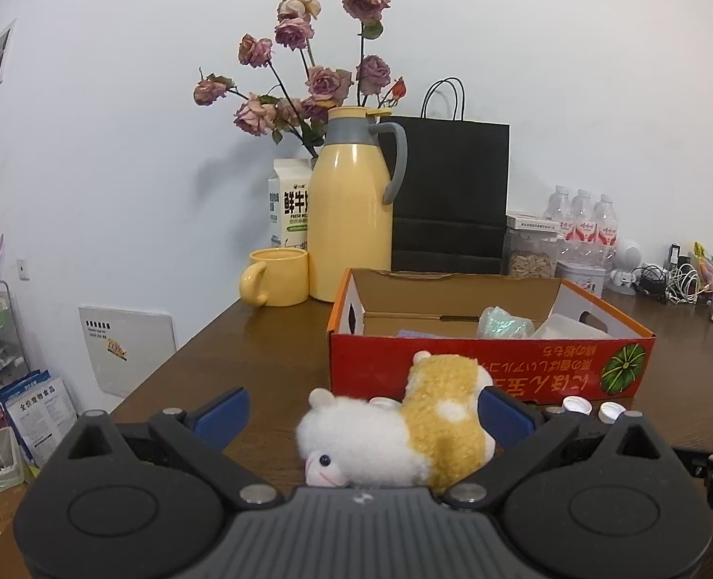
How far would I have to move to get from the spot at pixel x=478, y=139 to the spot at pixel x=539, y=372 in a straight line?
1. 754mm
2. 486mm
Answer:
2.
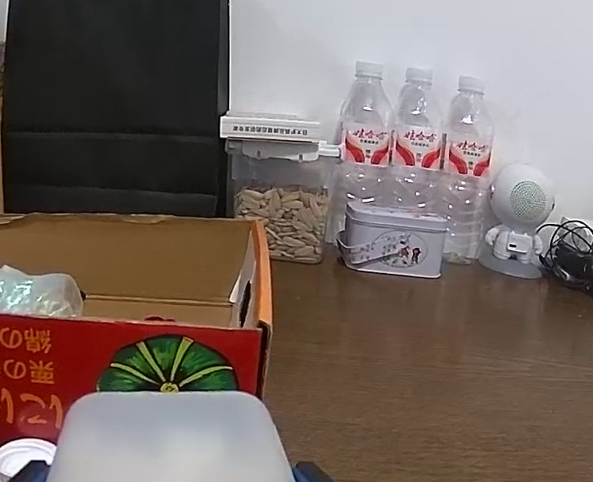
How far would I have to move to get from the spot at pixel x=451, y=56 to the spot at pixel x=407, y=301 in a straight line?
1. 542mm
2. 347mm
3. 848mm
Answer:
2.
